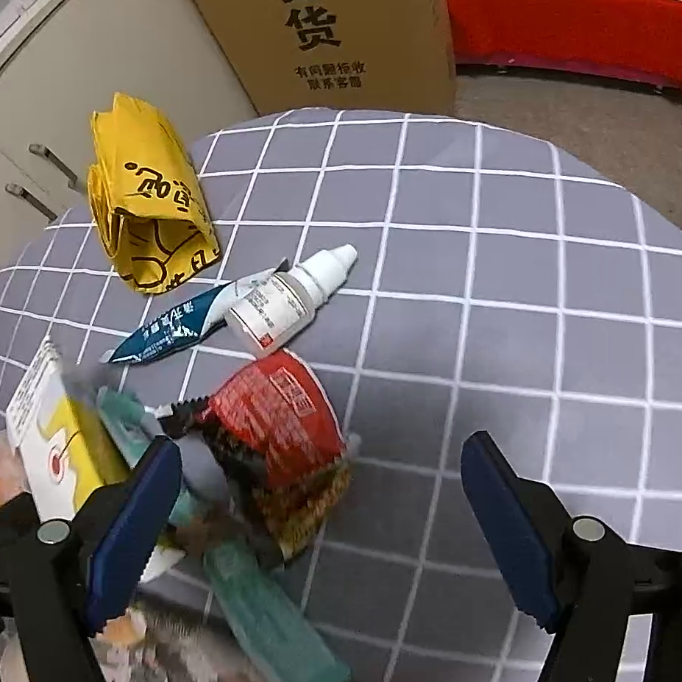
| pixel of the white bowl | Not in view |
| table in view | Yes |
| pixel of the blue sachet | column 172, row 327 |
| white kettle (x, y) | Not in view |
| approx. length of the small white bottle | 6.0 centimeters |
